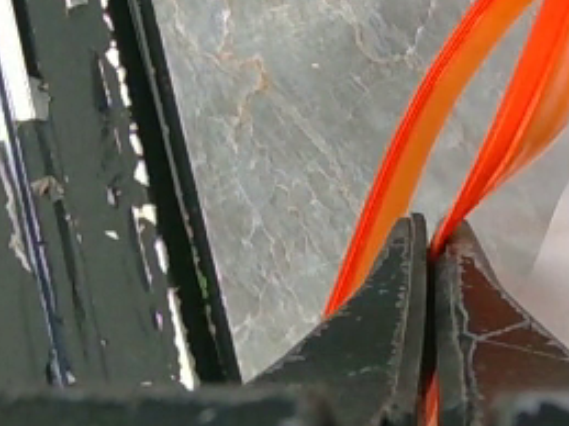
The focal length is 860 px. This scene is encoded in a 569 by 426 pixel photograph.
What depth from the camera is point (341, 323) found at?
3.86 inches

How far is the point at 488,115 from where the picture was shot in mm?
293

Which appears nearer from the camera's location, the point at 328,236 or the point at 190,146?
the point at 328,236

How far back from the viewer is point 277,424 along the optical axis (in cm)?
3.5

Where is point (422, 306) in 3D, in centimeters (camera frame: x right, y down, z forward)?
(1.7, 1.1, 10.4)

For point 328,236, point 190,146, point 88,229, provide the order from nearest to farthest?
point 328,236, point 190,146, point 88,229

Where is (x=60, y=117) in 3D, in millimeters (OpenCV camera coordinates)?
(-92, -41, 381)

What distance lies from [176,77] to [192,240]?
0.07 meters

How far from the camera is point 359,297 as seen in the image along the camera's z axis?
0.348ft

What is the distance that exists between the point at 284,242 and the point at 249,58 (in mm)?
72

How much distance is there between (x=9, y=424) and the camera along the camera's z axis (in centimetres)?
3.6

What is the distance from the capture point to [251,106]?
33.8 cm

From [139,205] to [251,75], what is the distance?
0.07 meters

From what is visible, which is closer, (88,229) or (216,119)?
(216,119)

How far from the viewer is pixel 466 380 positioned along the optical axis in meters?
0.08

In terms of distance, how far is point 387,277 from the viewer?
0.370ft

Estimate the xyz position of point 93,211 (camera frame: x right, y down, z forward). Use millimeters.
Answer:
(-77, -1, 376)

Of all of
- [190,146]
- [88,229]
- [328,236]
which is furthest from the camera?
[88,229]

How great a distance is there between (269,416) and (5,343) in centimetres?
38.6

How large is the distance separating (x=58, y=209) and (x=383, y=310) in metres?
0.30

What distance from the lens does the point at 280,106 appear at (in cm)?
33.2
